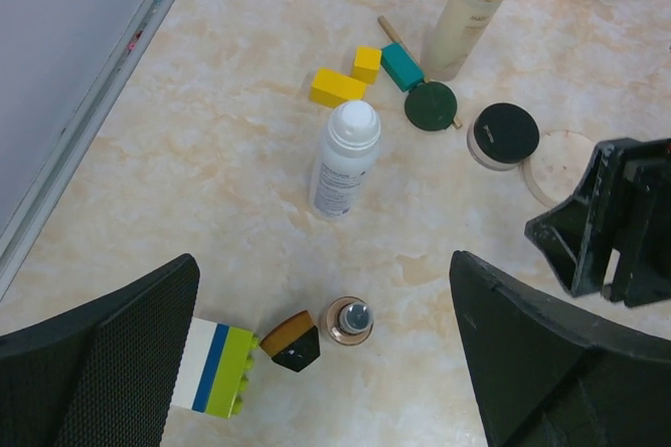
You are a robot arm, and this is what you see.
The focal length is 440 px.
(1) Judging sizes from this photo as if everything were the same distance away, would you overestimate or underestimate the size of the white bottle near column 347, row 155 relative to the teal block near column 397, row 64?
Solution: Overestimate.
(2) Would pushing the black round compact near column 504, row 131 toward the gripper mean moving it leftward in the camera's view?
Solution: Yes.
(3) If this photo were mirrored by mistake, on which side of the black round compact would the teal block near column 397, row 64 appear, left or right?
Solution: Right.
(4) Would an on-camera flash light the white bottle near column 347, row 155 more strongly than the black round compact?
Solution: Yes.
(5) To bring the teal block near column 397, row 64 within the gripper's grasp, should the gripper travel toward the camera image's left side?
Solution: No.
